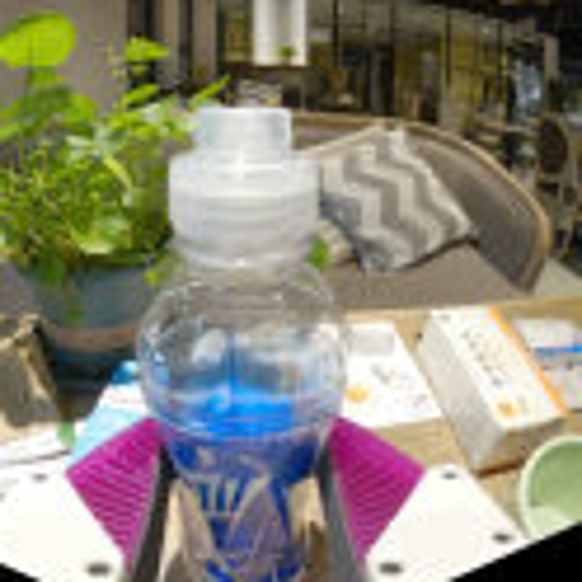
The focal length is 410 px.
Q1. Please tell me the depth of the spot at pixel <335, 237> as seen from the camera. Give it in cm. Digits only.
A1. 110.5

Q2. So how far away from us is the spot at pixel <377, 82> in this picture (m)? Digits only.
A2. 5.429

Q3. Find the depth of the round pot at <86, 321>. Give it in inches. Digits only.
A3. 11.4

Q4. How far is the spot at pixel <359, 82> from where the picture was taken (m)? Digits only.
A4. 5.426

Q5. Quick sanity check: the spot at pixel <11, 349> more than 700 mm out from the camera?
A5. No.

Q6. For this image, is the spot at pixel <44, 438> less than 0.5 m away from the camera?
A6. Yes.

